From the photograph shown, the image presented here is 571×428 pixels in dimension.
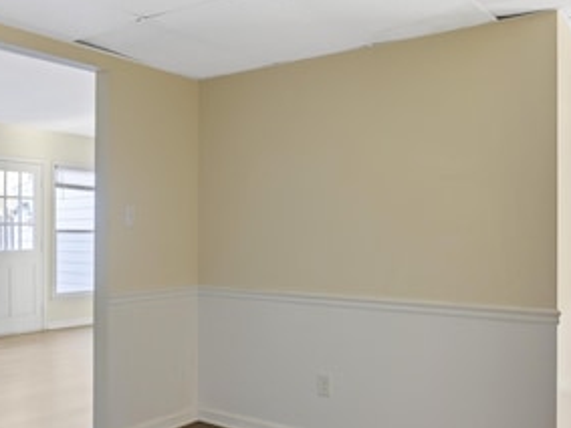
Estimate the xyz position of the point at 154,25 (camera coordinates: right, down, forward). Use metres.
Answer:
(-0.69, -0.97, 3.11)

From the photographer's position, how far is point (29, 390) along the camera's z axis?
4.64m

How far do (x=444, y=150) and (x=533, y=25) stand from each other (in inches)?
27.8

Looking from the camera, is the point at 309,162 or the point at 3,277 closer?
the point at 309,162

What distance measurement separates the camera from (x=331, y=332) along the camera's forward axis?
145 inches

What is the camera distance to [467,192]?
10.9 feet

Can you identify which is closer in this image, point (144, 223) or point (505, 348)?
point (505, 348)

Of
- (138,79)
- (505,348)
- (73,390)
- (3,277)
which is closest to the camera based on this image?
(505,348)

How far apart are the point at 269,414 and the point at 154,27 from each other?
95.8 inches

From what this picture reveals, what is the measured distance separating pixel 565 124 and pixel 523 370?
4.07ft

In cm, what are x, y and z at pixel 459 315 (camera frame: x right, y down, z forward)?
(87, 53, 331)

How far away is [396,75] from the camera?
140 inches

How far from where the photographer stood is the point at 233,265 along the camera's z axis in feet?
13.4

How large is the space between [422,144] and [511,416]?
145 cm

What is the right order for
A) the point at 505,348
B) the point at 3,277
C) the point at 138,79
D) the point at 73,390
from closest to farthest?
the point at 505,348 → the point at 138,79 → the point at 73,390 → the point at 3,277

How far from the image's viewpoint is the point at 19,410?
13.4 ft

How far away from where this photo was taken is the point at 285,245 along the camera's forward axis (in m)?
3.88

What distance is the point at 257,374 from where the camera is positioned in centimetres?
393

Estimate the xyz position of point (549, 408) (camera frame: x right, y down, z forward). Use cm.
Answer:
(123, 93, 308)

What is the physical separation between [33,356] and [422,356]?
166 inches

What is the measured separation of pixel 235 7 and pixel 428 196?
4.71 ft

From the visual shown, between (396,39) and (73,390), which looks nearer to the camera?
(396,39)

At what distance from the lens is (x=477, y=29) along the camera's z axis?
331cm
